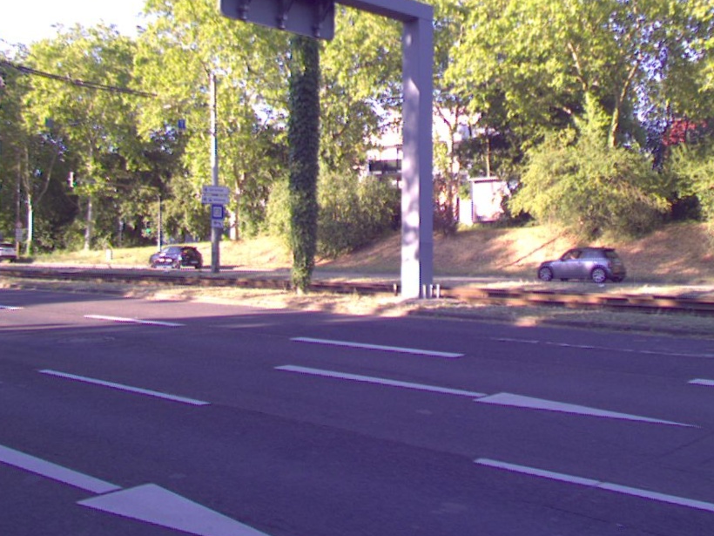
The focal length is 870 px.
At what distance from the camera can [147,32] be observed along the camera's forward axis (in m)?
57.9

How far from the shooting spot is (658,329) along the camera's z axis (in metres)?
11.6

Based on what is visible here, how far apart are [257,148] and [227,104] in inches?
297

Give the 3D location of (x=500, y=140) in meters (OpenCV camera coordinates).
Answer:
(10.27, -8.78, 61.09)

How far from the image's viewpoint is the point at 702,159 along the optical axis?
41.8 meters

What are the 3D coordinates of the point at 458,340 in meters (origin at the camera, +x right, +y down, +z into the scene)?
(1.27, 0.87, 10.83)

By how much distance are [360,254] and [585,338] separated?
138 ft

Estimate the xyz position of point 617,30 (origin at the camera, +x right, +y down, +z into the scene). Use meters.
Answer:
(12.00, -10.54, 38.65)

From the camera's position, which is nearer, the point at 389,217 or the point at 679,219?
the point at 679,219

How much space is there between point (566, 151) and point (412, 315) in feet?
105

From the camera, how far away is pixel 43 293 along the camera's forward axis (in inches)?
857

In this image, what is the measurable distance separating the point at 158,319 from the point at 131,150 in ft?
214

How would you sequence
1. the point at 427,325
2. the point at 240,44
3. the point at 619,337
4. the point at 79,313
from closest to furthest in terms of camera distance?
1. the point at 619,337
2. the point at 427,325
3. the point at 79,313
4. the point at 240,44

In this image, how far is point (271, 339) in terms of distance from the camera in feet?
37.0

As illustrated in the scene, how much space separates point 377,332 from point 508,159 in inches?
1692

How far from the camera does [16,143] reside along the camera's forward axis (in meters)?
81.3

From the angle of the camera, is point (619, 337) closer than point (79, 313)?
Yes

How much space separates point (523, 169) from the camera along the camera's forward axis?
171 ft

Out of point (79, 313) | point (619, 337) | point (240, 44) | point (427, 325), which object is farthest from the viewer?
point (240, 44)

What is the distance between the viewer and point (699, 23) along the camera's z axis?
1549 inches

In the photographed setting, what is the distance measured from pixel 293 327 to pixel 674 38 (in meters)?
37.7

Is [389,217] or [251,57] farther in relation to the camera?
[389,217]

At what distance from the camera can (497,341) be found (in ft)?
35.0
